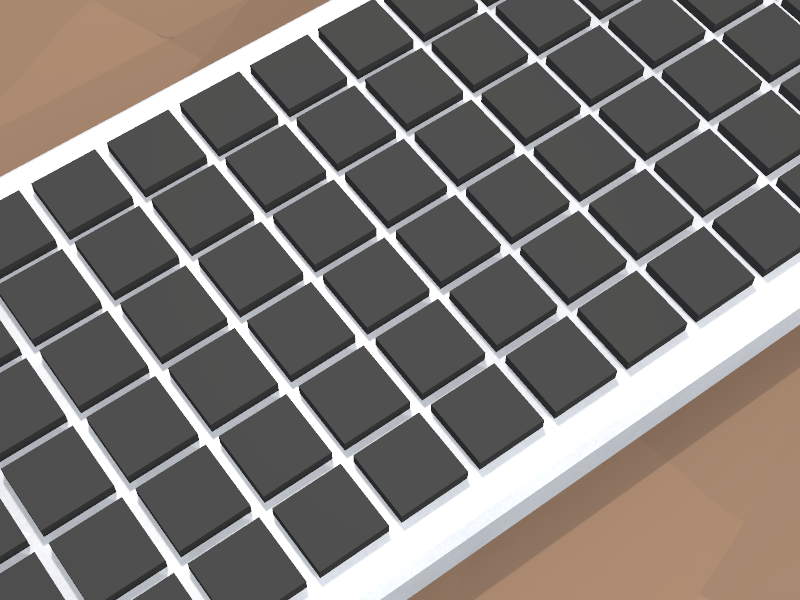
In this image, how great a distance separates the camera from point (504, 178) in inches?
12.84

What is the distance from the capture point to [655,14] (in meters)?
0.351

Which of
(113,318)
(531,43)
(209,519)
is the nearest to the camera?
(209,519)

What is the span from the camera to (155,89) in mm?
361

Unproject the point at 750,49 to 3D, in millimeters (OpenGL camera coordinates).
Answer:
(81, 58, -346)

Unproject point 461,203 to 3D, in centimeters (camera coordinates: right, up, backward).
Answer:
(1.3, 2.1, -32.3)

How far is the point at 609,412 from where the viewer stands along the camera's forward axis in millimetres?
299

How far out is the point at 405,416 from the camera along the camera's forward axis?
299mm

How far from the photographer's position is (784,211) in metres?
0.322

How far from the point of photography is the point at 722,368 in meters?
0.311

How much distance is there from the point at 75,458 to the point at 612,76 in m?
0.148

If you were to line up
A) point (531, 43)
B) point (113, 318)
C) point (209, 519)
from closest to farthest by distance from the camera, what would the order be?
1. point (209, 519)
2. point (113, 318)
3. point (531, 43)

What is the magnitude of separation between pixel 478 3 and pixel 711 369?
109mm

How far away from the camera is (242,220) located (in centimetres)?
32.1

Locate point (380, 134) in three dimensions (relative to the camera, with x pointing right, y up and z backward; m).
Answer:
(-0.004, 0.037, -0.332)

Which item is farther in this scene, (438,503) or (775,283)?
(775,283)

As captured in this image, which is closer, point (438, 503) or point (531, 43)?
point (438, 503)

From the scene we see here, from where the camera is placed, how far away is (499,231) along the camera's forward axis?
32.2 cm

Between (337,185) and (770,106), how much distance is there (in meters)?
0.100

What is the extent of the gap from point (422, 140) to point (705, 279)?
0.069 meters

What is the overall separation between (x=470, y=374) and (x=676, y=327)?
4.4 cm

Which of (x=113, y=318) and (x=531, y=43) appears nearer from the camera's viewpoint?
(x=113, y=318)
